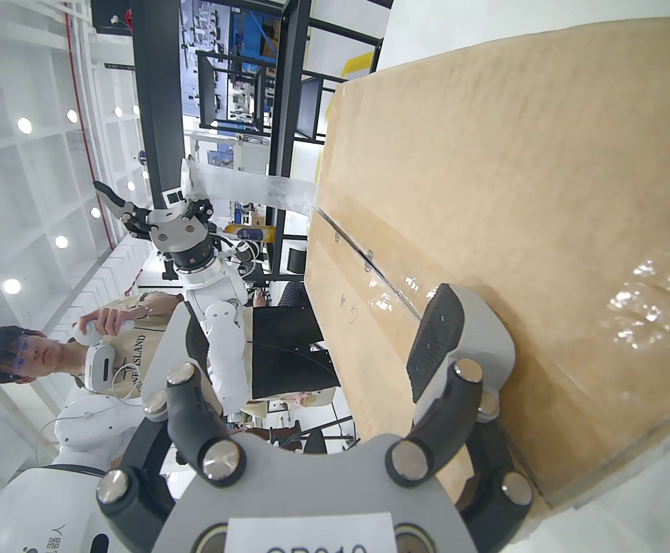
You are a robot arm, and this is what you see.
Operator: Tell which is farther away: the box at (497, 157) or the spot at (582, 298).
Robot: the box at (497, 157)
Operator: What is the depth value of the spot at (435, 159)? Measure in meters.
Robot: approximately 0.124 meters
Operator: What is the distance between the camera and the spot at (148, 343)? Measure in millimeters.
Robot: approximately 826 millimeters
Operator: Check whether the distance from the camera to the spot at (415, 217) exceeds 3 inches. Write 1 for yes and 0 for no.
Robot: 1
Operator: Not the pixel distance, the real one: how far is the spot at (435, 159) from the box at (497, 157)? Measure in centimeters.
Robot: approximately 3.5 centimeters
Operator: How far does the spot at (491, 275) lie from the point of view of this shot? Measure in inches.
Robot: approximately 3.8 inches
